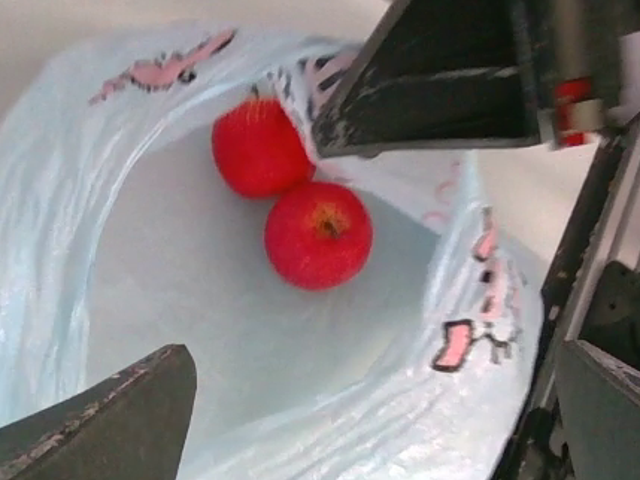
**Question:** How far off is the bag seen at (191, 304) from whoever took this picture?
**Answer:** about 46.8 cm

**Question:** I'd like the distance from the camera to the point at (334, 352).
**Answer:** about 47.6 cm

**Question:** Compute the depth of the point at (594, 38) in camera coordinates.
**Answer:** about 16.9 cm

**Question:** What's the z-distance of the point at (379, 279) from the camera?
**Answer:** about 51.2 cm

**Question:** Measured from the camera, is the point at (525, 115) farther than the point at (408, 307)? (yes/no)
**Answer:** no

**Question:** What's the distance from my viewpoint to the point at (324, 209)?
**Answer:** about 46.0 cm

